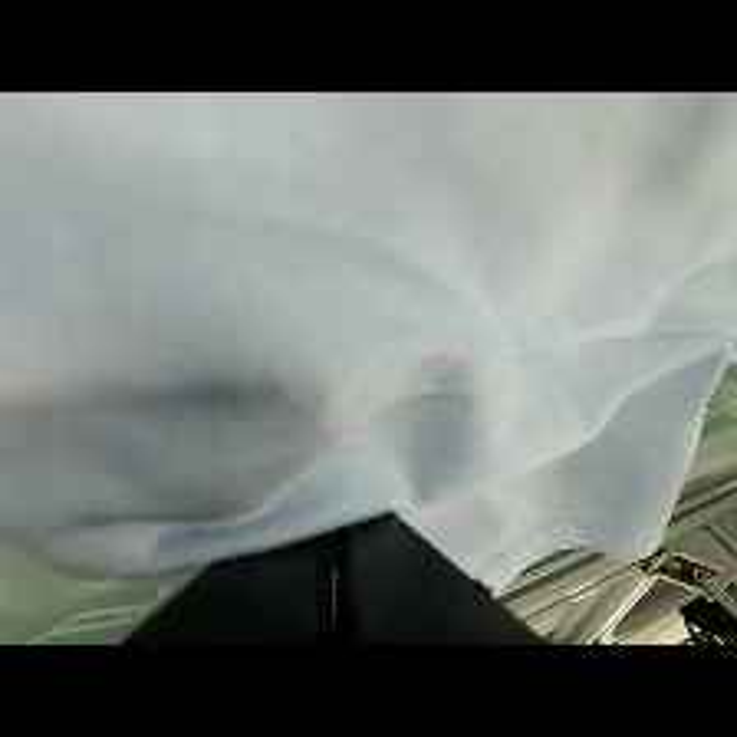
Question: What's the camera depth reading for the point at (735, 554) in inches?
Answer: From the viewpoint of this photo, the point at (735, 554) is 17.3 inches away.

